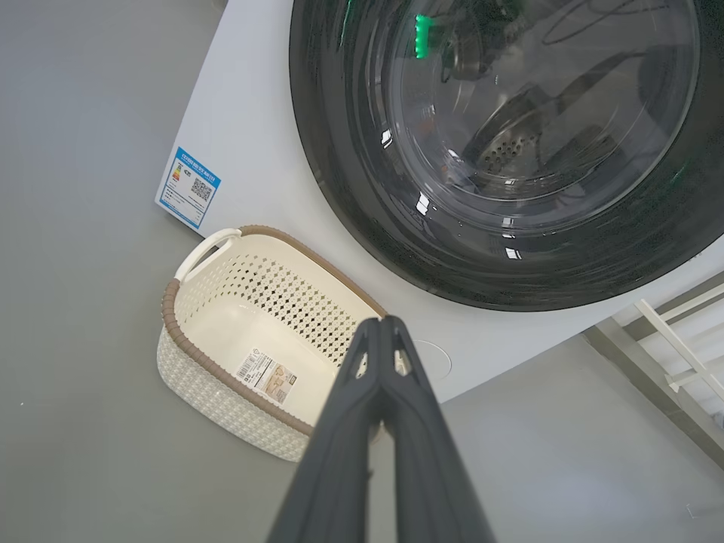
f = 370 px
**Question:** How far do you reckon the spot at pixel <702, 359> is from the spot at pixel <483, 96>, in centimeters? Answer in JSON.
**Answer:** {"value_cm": 146.4}

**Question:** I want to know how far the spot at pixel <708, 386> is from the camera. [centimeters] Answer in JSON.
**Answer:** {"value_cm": 122.2}

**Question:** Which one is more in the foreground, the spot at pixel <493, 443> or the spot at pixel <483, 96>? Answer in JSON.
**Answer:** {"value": "spot at pixel <483, 96>"}

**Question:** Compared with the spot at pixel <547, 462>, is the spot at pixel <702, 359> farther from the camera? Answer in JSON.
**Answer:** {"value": true}

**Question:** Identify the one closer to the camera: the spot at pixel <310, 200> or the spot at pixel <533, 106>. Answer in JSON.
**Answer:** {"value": "spot at pixel <533, 106>"}

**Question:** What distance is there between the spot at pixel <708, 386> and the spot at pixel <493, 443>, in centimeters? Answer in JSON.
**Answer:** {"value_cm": 115.3}

